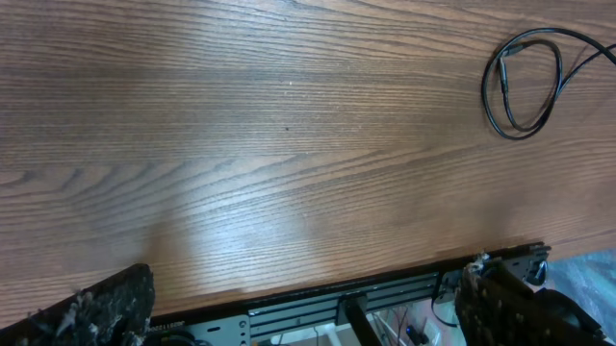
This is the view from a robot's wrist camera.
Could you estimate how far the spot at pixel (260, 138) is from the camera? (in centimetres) about 33.2 centimetres
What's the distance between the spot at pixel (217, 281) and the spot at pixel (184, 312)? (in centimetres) about 6.1 centimetres
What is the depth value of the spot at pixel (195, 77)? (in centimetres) about 28.9 centimetres
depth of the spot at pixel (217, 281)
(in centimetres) about 39.2 centimetres
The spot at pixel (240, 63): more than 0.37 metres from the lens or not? no
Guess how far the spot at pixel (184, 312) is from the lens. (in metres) about 0.397 metres
